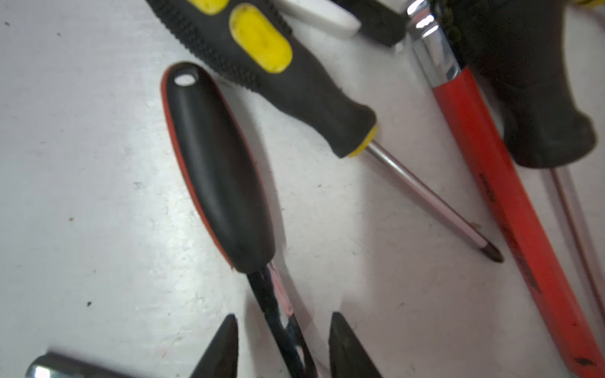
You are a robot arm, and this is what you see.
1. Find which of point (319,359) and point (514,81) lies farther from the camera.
Point (319,359).
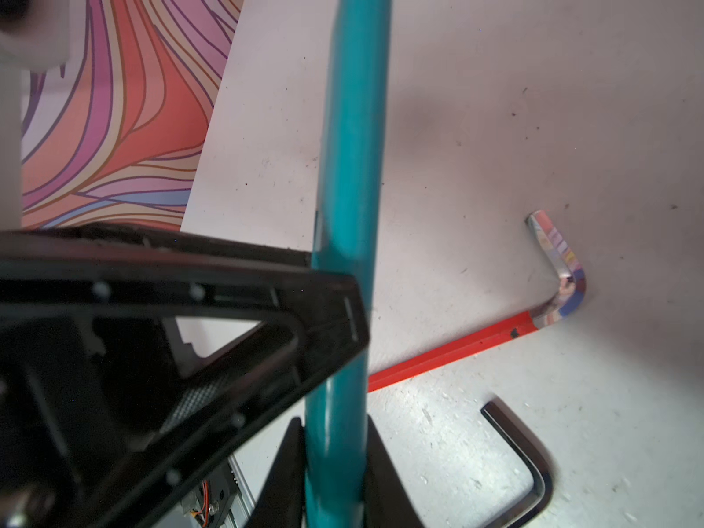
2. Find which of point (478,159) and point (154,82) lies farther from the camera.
Point (154,82).
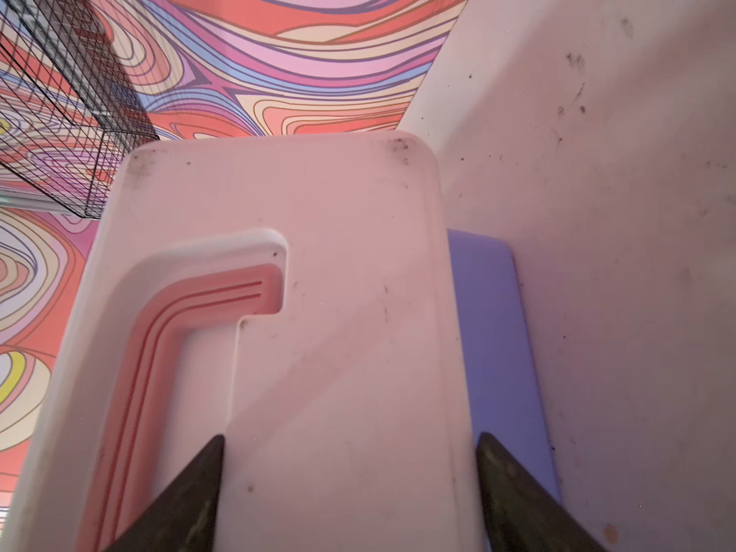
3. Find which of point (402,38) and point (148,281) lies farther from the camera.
Point (402,38).
